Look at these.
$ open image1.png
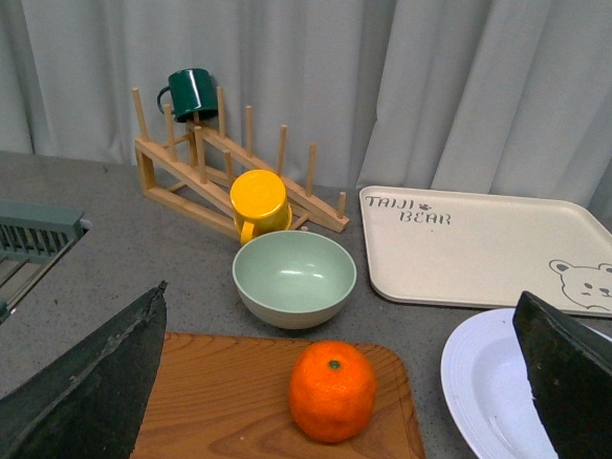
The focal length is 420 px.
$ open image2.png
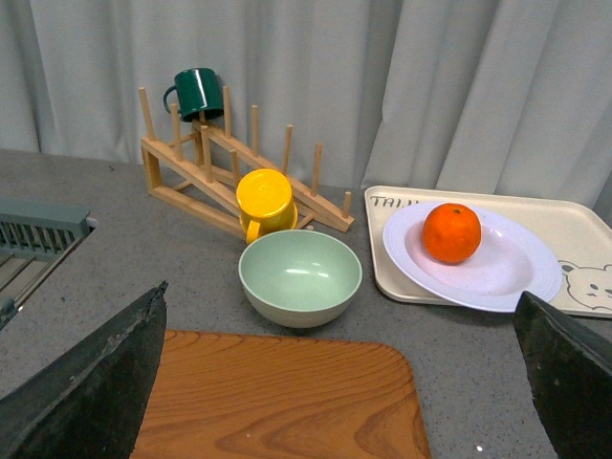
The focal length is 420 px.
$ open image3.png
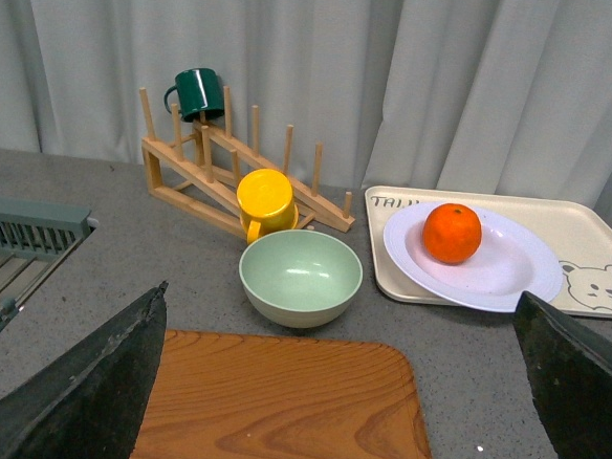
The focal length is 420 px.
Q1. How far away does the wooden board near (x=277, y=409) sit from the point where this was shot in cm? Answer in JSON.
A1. {"value_cm": 37.2}

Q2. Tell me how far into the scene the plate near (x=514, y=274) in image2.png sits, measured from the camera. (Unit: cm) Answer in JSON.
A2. {"value_cm": 56.9}

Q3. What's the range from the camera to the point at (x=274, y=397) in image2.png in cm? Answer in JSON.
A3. {"value_cm": 38.0}

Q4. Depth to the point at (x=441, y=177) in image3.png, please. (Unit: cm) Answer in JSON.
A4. {"value_cm": 71.7}

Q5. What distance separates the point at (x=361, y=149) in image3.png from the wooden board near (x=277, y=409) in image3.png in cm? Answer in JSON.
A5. {"value_cm": 47.5}

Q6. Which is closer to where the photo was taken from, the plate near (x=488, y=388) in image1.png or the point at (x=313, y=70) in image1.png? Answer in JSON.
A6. {"value": "plate near (x=488, y=388) in image1.png"}

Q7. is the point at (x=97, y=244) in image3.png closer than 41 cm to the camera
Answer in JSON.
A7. {"value": false}

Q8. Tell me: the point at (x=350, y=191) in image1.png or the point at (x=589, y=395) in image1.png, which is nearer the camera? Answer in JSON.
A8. {"value": "point at (x=589, y=395) in image1.png"}

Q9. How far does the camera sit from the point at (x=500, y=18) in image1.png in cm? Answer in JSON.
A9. {"value_cm": 56.3}

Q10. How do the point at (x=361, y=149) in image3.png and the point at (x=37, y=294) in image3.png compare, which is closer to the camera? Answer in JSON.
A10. {"value": "point at (x=37, y=294) in image3.png"}

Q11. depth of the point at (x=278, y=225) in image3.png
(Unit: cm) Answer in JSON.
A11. {"value_cm": 51.7}

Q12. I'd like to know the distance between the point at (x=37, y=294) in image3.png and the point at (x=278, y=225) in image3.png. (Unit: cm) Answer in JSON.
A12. {"value_cm": 29.8}

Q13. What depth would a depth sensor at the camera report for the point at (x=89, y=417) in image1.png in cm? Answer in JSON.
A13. {"value_cm": 6.9}

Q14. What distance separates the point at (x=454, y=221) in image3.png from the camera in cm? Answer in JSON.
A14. {"value_cm": 53.6}

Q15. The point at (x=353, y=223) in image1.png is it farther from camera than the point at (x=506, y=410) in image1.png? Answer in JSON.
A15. {"value": true}

